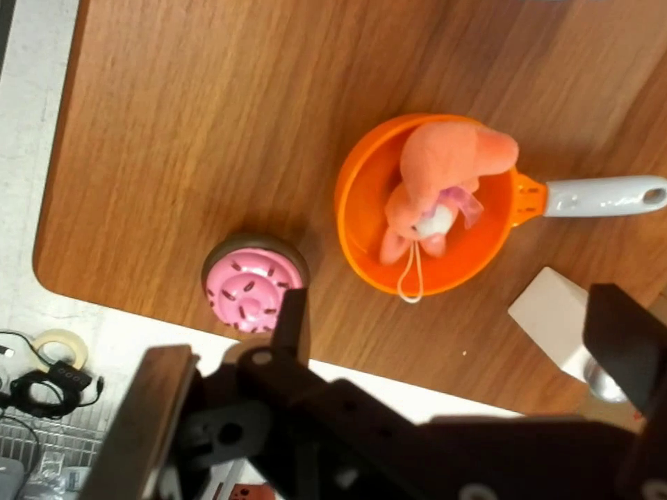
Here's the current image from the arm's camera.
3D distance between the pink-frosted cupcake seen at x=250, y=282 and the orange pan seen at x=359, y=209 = 6.6 centimeters
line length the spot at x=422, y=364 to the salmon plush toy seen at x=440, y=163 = 15.2 centimeters
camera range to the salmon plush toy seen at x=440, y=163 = 20.1 centimeters
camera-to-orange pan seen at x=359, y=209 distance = 25.2 centimeters
